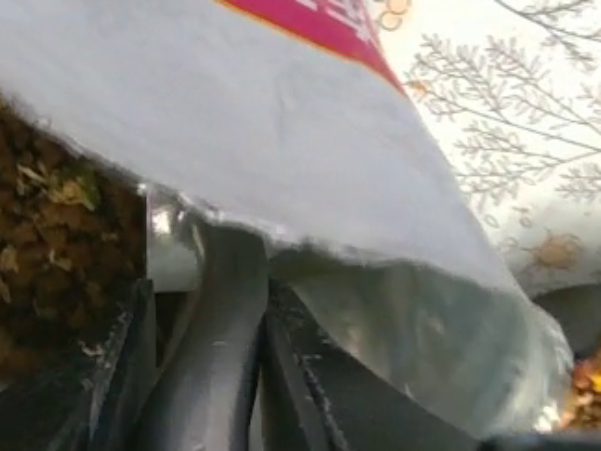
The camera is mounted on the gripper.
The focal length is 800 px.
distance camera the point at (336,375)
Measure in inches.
The point at (336,375) sits about 3.9 in away.
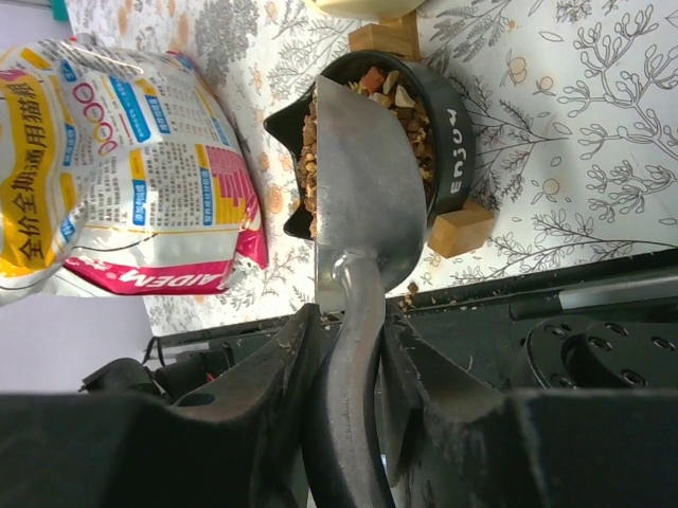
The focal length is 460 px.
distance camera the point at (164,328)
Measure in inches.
The point at (164,328) sits about 31.1 in away.
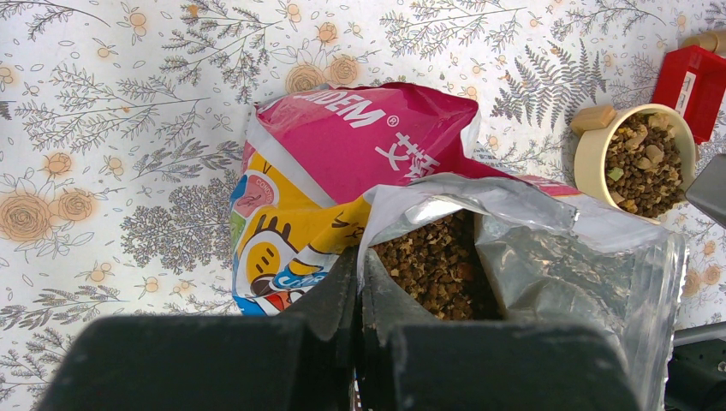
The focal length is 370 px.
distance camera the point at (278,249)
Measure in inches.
The point at (278,249) sits about 6.7 in away.
